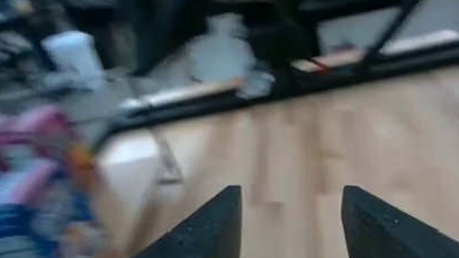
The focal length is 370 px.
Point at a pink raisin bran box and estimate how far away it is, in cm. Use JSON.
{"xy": [43, 138], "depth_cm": 41.2}
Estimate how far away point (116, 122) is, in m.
0.757
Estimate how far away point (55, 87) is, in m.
4.231
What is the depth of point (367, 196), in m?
0.096
